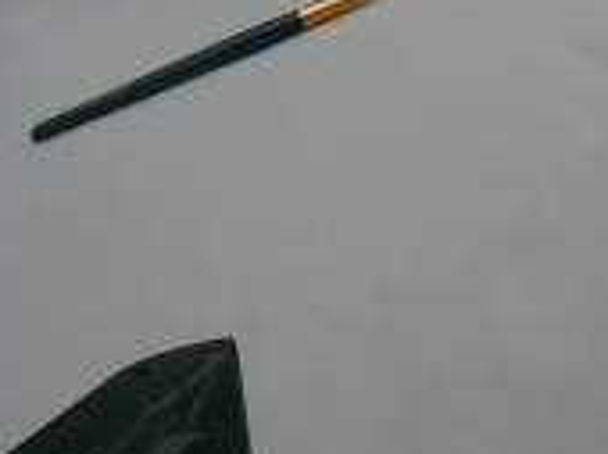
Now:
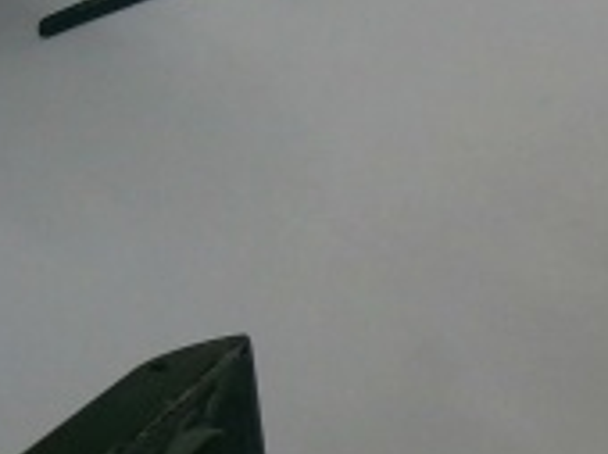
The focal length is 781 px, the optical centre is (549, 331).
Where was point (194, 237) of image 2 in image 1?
[177, 322]
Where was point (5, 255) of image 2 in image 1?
out of view
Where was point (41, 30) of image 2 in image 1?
[33, 136]
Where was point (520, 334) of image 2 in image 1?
[482, 401]
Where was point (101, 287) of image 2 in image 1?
[88, 372]
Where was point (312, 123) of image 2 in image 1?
[288, 211]
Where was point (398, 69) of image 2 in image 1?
[368, 159]
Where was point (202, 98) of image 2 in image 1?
[184, 191]
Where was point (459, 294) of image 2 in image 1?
[425, 367]
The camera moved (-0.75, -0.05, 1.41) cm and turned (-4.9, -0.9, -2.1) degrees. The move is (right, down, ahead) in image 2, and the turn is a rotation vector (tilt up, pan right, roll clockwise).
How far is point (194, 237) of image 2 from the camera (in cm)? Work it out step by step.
Same point in image 1: (177, 322)
Lens distortion: small
With the camera's turn undone = (177, 322) rotated by (4.9, 0.9, 2.1) degrees = (192, 242)
Shift in y = 242 - 237 = 5 px, too small to triangulate
Estimated depth ≈ 21.0 cm
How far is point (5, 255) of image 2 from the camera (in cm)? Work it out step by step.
Same point in image 1: out of view, so can't triangulate
Estimated depth ≈ 20.8 cm
